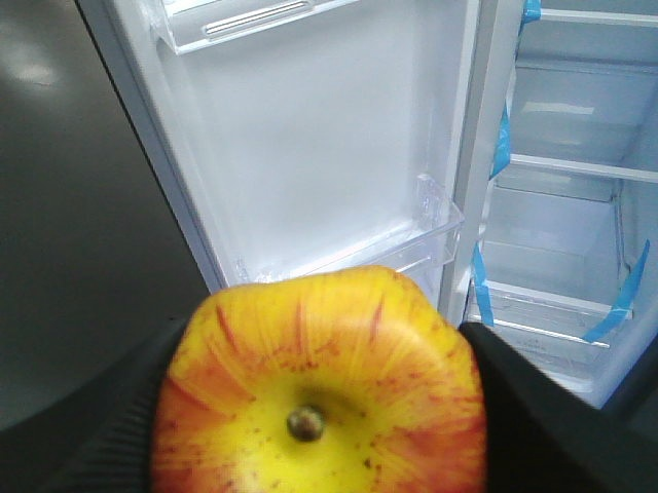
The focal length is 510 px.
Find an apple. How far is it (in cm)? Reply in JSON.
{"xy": [323, 382], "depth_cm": 9.0}
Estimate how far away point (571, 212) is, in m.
1.237
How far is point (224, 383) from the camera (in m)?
0.090
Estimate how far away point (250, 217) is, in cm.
56.1
